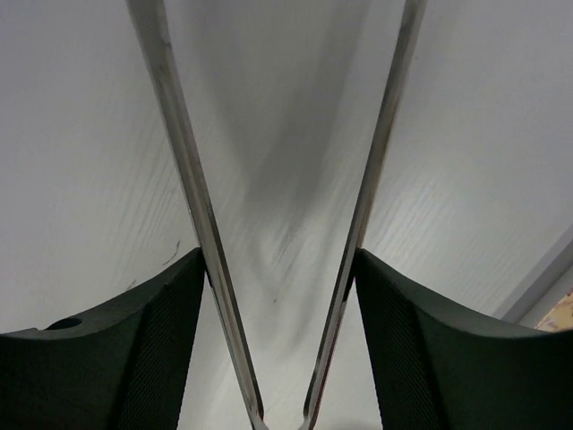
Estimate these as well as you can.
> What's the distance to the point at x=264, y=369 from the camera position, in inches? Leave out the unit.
8.9
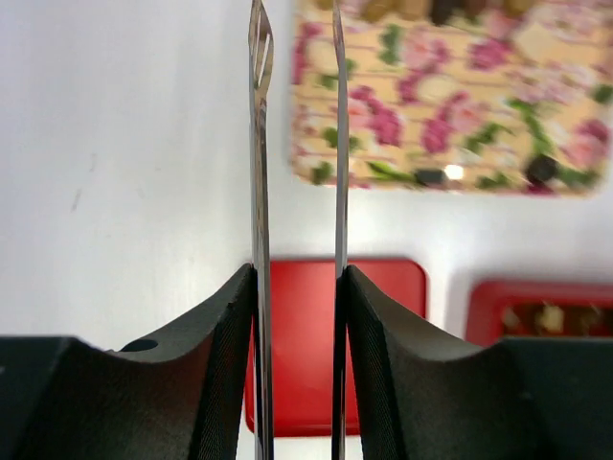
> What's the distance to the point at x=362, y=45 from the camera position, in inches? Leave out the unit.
13.6
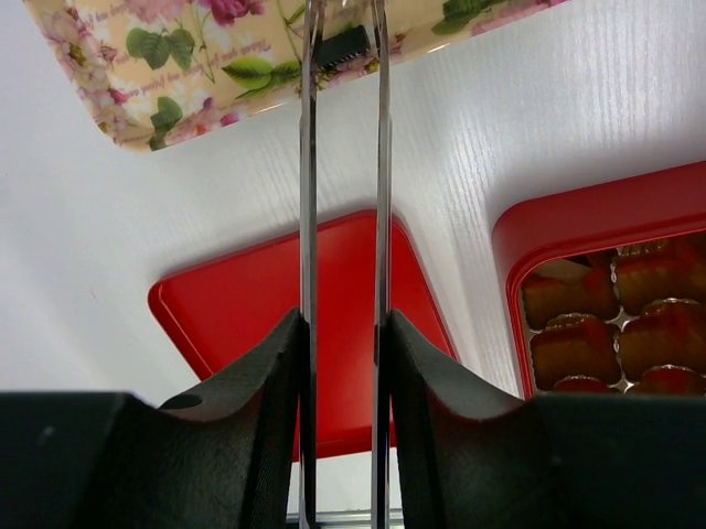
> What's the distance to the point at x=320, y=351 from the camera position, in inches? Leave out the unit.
12.0
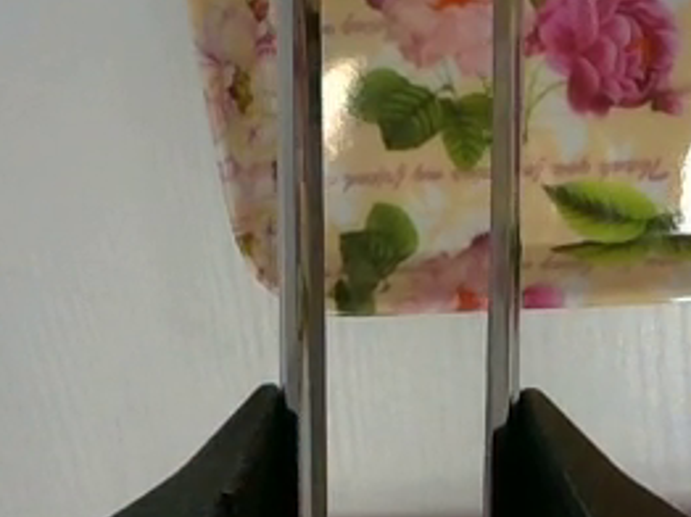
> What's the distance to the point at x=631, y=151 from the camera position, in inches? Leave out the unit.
9.1
